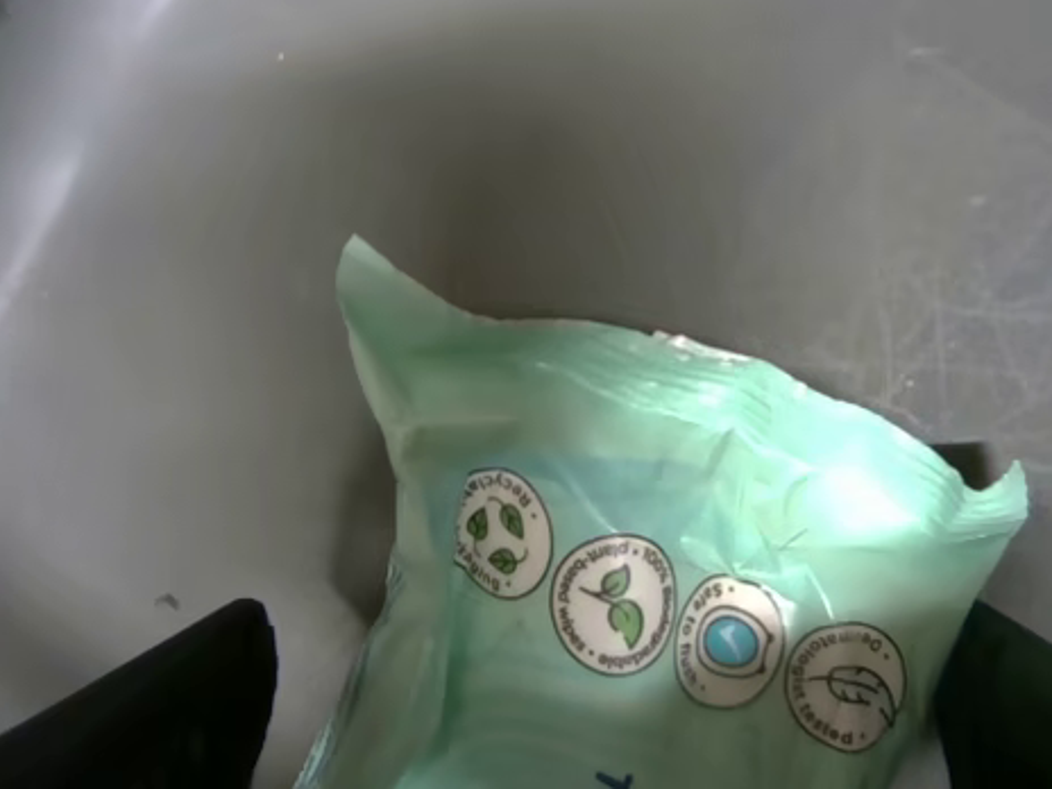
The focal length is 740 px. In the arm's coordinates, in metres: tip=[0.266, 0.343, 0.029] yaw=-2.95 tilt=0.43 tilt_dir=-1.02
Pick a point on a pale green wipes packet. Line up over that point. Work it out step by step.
Pale green wipes packet: pixel (660, 565)
Going straight down, the gripper lands at: (590, 643)
Gap right in the picture ≈ 0.010 m
Gap up in the picture ≈ 0.013 m
Picture right, in the arm's axes = (cos(yaw), sin(yaw)) = (cos(-2.95), sin(-2.95)) = (-0.982, -0.190)
Picture up, in the arm's axes = (-sin(yaw), cos(yaw)) = (0.190, -0.982)
Move = gap right * picture right + gap up * picture up = 0.010 * (-0.982, -0.190) + 0.013 * (0.190, -0.982) = (-0.007, -0.015) m
Target = tip + move = (0.266, 0.343) + (-0.007, -0.015) = (0.259, 0.328) m
Distance to move = sqrt((-0.007)^2 + (-0.015)^2) = 0.017 m
Already lined up (within 0.02 m)? 0.017 < 0.02, so yes
